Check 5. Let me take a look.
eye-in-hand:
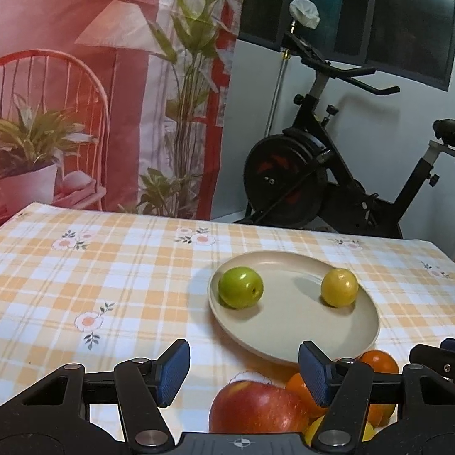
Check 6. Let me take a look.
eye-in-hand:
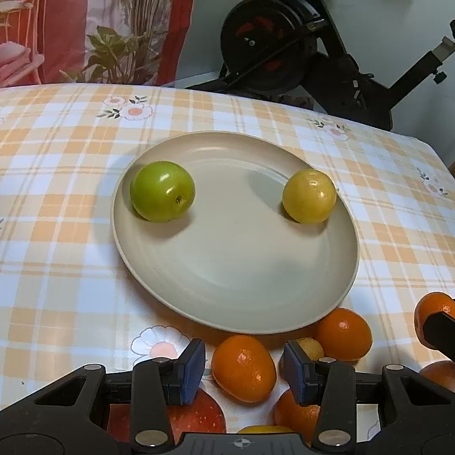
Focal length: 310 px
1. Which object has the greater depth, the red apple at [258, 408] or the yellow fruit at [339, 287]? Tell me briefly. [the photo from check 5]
The yellow fruit is further.
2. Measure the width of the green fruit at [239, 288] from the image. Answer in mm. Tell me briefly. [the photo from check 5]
Approximately 50 mm.
